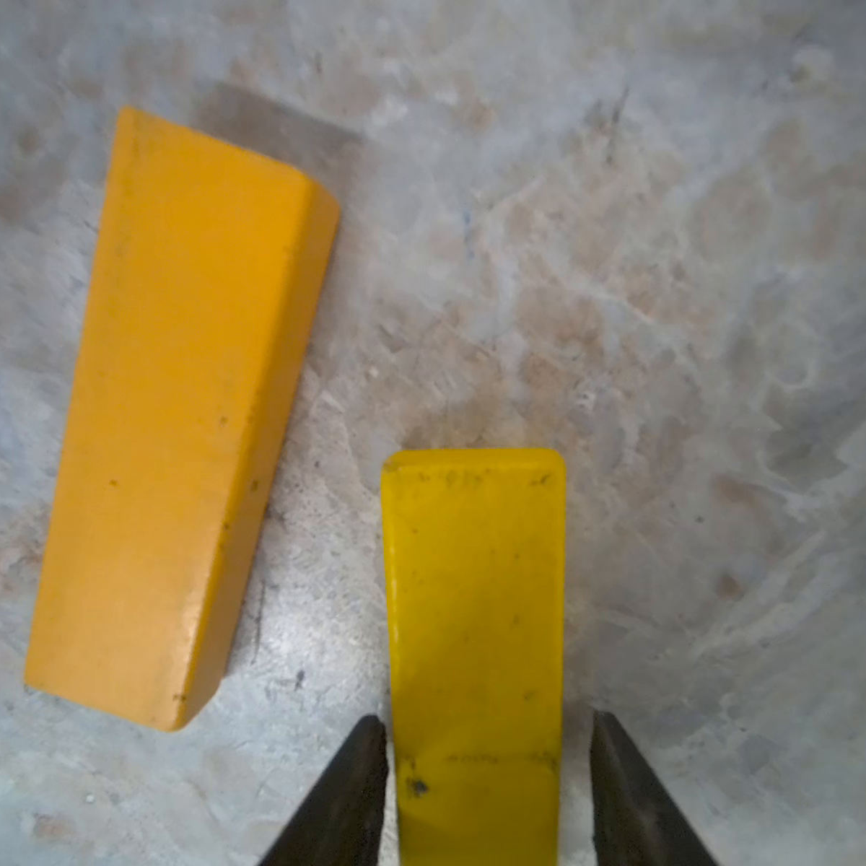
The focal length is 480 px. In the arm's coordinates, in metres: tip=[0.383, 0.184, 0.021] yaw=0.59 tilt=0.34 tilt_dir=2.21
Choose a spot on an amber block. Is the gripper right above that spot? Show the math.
Amber block: at (184, 418)
Spot straight below the gripper: (482, 736)
Offset right in the picture: about -0.048 m
Offset up in the picture: about 0.059 m
Picture right, in the arm's axes = (cos(yaw), sin(yaw)) = (cos(0.59), sin(0.59)) = (0.831, 0.556)
Picture up, in the arm's axes = (-sin(yaw), cos(yaw)) = (-0.556, 0.831)
Move = offset right * picture right + offset up * picture up = -0.048 * (0.831, 0.556) + 0.059 * (-0.556, 0.831) = (-0.073, 0.022) m
Goal = tip + move = (0.383, 0.184) + (-0.073, 0.022) = (0.310, 0.206) m
Distance to move = sqrt((-0.073)^2 + 0.022^2) = 0.076 m
Lined up (within 0.02 m)? 0.076 >= 0.02, so no
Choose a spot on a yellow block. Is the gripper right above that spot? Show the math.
Yellow block: at (475, 600)
Spot straight below the gripper: (482, 736)
Offset right in the picture: about -0.001 m
Offset up in the picture: about 0.031 m
Picture right, in the arm's axes = (cos(yaw), sin(yaw)) = (cos(0.59), sin(0.59)) = (0.831, 0.556)
Picture up, in the arm's axes = (-sin(yaw), cos(yaw)) = (-0.556, 0.831)
Move = offset right * picture right + offset up * picture up = -0.001 * (0.831, 0.556) + 0.031 * (-0.556, 0.831) = (-0.018, 0.025) m
Goal = tip + move = (0.383, 0.184) + (-0.018, 0.025) = (0.365, 0.209) m
Distance to move = sqrt((-0.018)^2 + 0.025^2) = 0.031 m
Lined up (within 0.02 m)? 0.031 >= 0.02, so no
